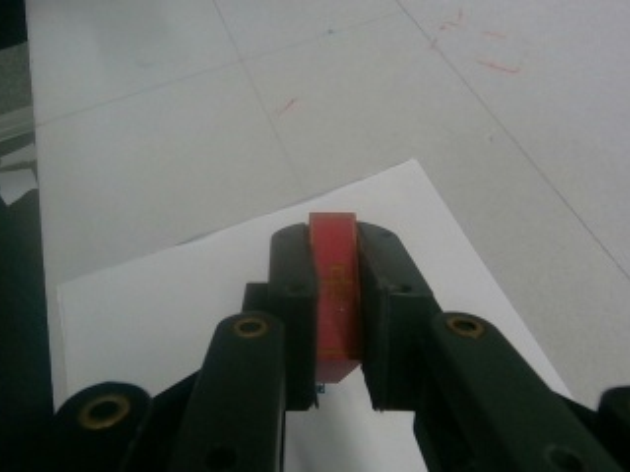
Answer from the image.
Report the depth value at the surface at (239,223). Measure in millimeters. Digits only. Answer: 168
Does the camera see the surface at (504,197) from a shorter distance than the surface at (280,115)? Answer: Yes.
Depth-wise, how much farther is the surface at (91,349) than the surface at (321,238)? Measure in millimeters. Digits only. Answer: 42
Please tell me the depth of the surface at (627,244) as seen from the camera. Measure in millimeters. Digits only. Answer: 158
